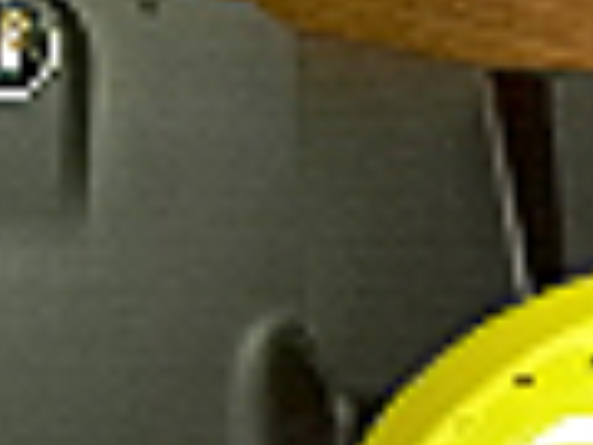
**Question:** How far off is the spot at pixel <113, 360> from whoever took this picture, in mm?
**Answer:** Roughly 439 millimetres.

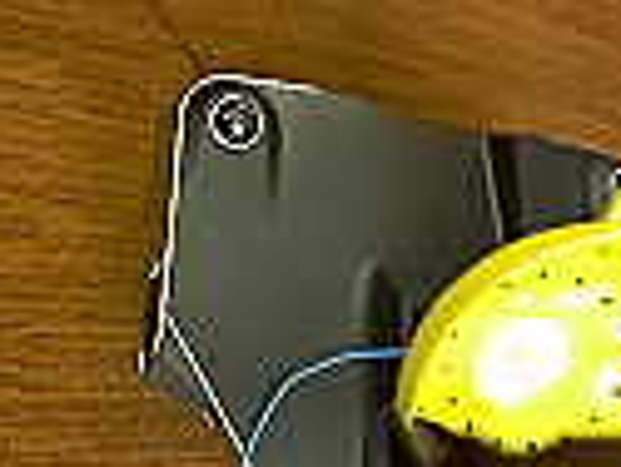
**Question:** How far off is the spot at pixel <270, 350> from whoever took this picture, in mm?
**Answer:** Roughly 423 millimetres.

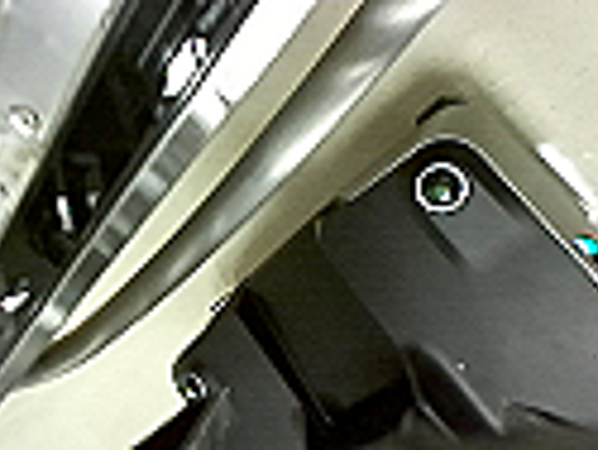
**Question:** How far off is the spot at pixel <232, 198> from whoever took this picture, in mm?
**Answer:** Roughly 236 millimetres.

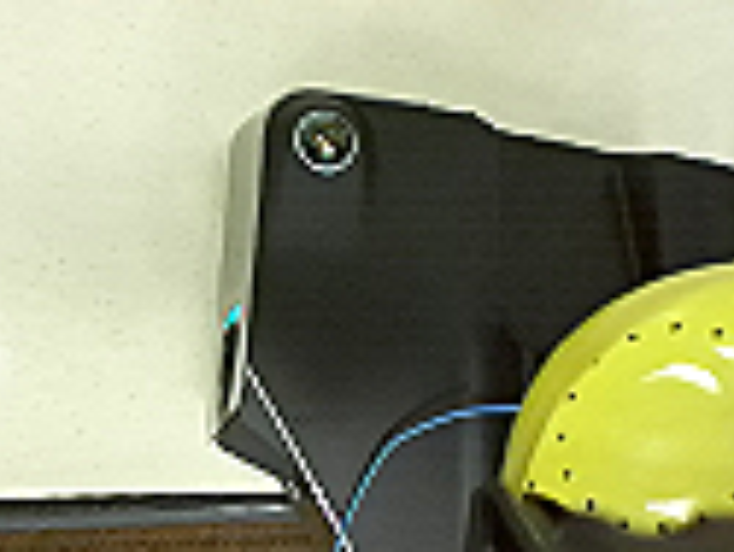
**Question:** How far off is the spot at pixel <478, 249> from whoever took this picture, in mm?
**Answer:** Roughly 480 millimetres.

